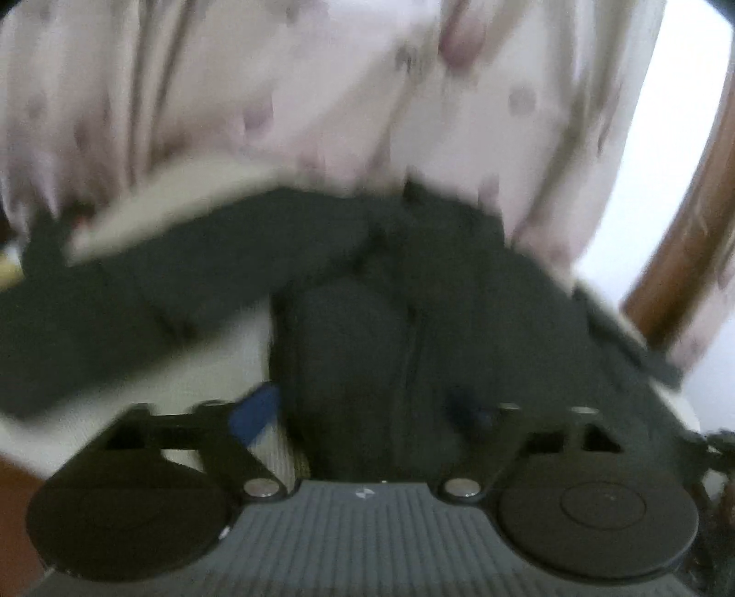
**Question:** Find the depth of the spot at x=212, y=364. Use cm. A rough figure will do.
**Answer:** 23 centimeters

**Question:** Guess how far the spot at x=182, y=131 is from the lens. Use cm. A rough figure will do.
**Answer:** 53 centimeters

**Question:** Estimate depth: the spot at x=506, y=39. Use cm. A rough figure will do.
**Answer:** 50 centimeters

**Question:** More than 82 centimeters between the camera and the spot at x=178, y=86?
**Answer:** no

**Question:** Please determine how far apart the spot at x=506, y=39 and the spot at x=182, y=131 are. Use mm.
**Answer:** 681 millimeters

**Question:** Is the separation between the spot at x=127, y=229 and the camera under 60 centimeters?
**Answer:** yes

